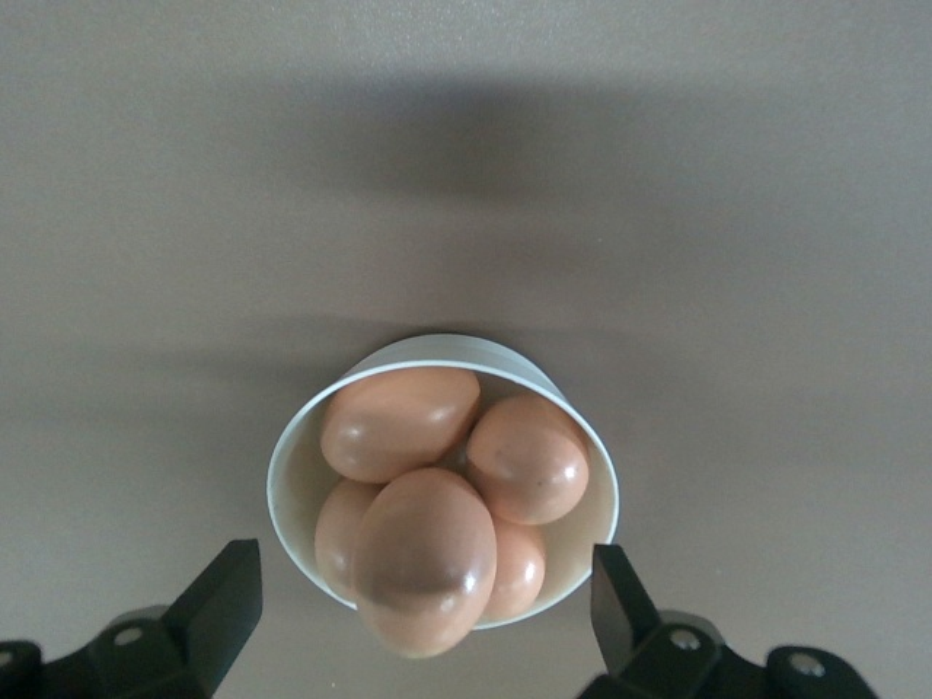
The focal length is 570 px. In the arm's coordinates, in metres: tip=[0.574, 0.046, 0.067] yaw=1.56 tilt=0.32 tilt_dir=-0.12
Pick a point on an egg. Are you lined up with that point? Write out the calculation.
Egg: at (425, 545)
Where the gripper would land: (432, 556)
Gap right in the picture ≈ -0.001 m
Gap up in the picture ≈ 0.004 m
Picture right, in the arm's axes = (cos(yaw), sin(yaw)) = (cos(1.56), sin(1.56)) = (0.011, 1.000)
Picture up, in the arm's axes = (-sin(yaw), cos(yaw)) = (-1.000, 0.011)
Move = gap right × picture right + gap up × picture up = -0.001 × (0.011, 1.000) + 0.004 × (-1.000, 0.011) = (-0.004, -0.001) m
New position = tip + move = (0.574, 0.046) + (-0.004, -0.001) = (0.570, 0.045) m
Length of the move = √((-0.004)² + (-0.001)²) = 0.004 m
Lined up (within 0.02 m)? 0.004 < 0.02, so yes
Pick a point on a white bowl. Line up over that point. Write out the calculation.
White bowl: at (302, 479)
Where the gripper would land: (432, 556)
Gap right in the picture ≈ -0.050 m
Gap up in the picture ≈ -0.004 m
Picture right, in the arm's axes = (cos(yaw), sin(yaw)) = (cos(1.56), sin(1.56)) = (0.011, 1.000)
Picture up, in the arm's axes = (-sin(yaw), cos(yaw)) = (-1.000, 0.011)
Move = gap right × picture right + gap up × picture up = -0.050 × (0.011, 1.000) + (-0.004) × (-1.000, 0.011) = (0.003, -0.050) m
New position = tip + move = (0.574, 0.046) + (0.003, -0.050) = (0.577, -0.004) m
Length of the move = √(0.003² + (-0.050)²) = 0.050 m
Lined up before moving (within 0.02 m)? 0.050 ≥ 0.02, so no
